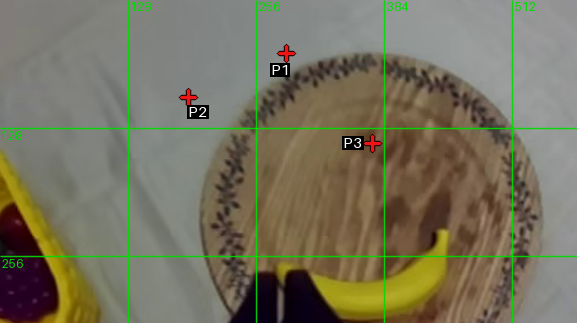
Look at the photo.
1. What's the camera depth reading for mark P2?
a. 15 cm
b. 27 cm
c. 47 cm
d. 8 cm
c
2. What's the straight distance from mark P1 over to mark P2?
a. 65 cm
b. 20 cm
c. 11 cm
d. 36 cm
c
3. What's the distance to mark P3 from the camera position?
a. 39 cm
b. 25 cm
a
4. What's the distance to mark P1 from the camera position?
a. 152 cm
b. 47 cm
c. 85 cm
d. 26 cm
b
